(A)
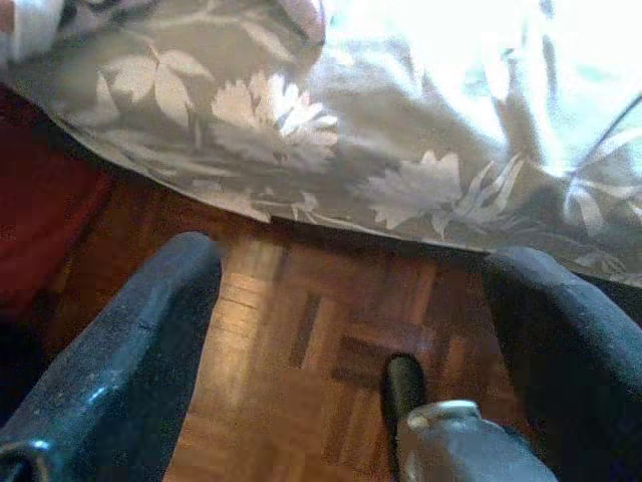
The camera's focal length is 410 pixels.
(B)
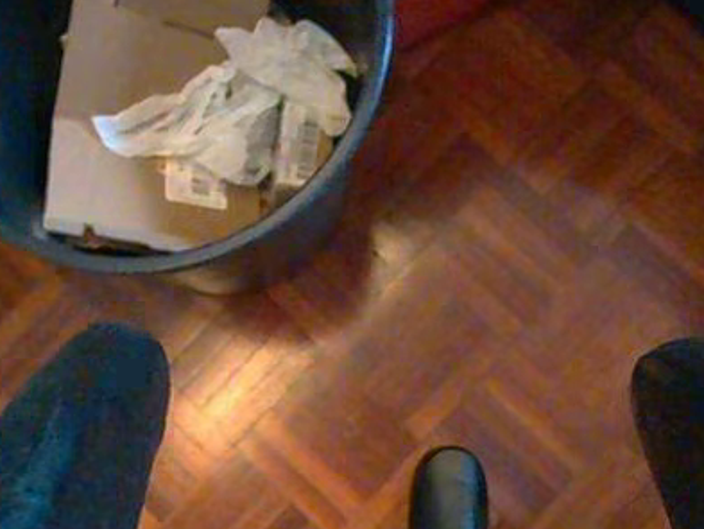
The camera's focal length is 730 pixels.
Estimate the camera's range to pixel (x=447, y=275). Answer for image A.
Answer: About 26.0 in from the camera.
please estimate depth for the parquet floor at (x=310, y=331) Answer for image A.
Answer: Looks like 26.3 in.
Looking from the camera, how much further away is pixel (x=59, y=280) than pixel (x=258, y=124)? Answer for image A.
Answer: Approximately 16.3 in.
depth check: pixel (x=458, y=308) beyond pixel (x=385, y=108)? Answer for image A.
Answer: yes
